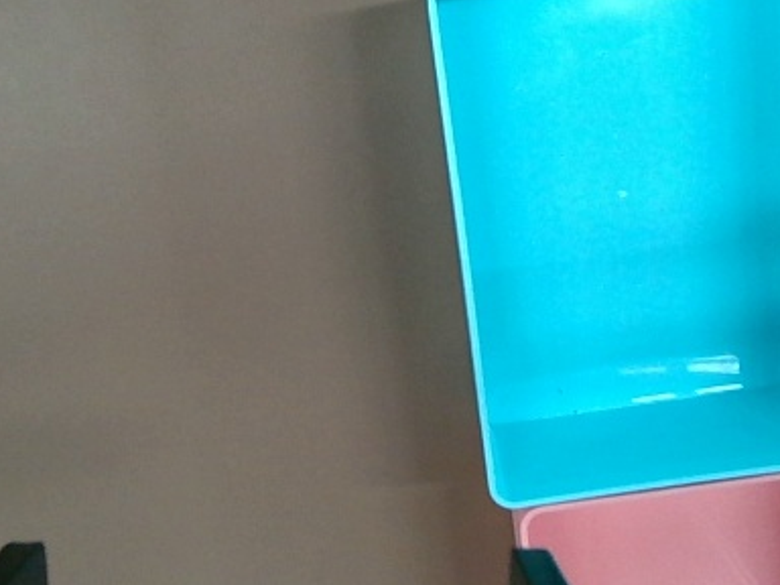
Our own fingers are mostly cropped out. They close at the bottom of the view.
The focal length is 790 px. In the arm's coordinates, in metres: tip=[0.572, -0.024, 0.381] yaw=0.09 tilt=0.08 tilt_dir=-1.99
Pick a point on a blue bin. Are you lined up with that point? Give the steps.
Blue bin: pixel (638, 196)
Where the gripper would land: (338, 263)
Offset right in the picture: about 0.200 m
Offset up in the picture: about 0.045 m
Picture right, in the arm's axes = (cos(yaw), sin(yaw)) = (cos(0.09), sin(0.09)) = (0.996, 0.090)
Picture up, in the arm's axes = (-sin(yaw), cos(yaw)) = (-0.090, 0.996)
Move = offset right * picture right + offset up * picture up = 0.200 * (0.996, 0.090) + 0.045 * (-0.090, 0.996) = (0.195, 0.063) m
New position = tip + move = (0.572, -0.024) + (0.195, 0.063) = (0.767, 0.039) m
Distance to move = sqrt(0.195^2 + 0.063^2) = 0.205 m
Lined up (within 0.02 m)? 0.205 >= 0.02, so no
